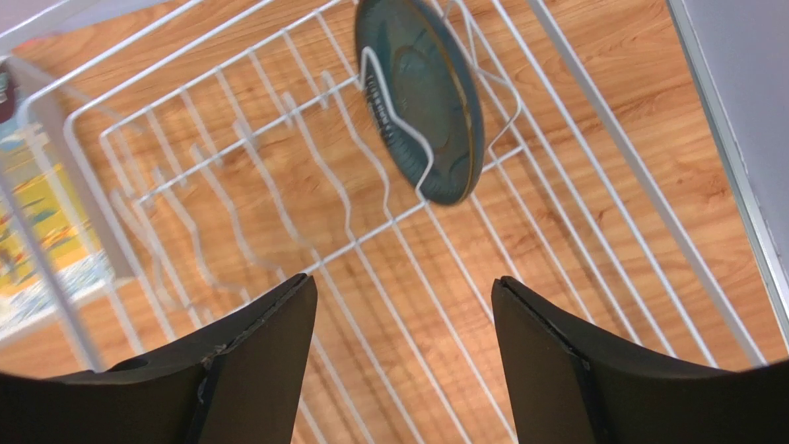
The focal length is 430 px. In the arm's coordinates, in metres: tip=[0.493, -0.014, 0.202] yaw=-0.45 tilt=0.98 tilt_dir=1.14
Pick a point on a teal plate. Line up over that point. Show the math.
Teal plate: at (399, 27)
Where the gripper would land: (410, 281)
Gap right in the image ≈ -0.003 m
Gap up in the image ≈ 0.143 m
Image right, in the arm's axes = (cos(yaw), sin(yaw)) = (cos(-0.45), sin(-0.45)) = (0.900, -0.435)
Image up, in the arm's axes = (-sin(yaw), cos(yaw)) = (0.435, 0.900)
Move = gap right × image right + gap up × image up = -0.003 × (0.900, -0.435) + 0.143 × (0.435, 0.900) = (0.060, 0.130) m
New position = tip + move = (0.493, -0.014) + (0.060, 0.130) = (0.553, 0.116) m
Distance to move = √(0.060² + 0.130²) = 0.143 m
Lined up to begin with (within 0.02 m)? 0.143 ≥ 0.02, so no
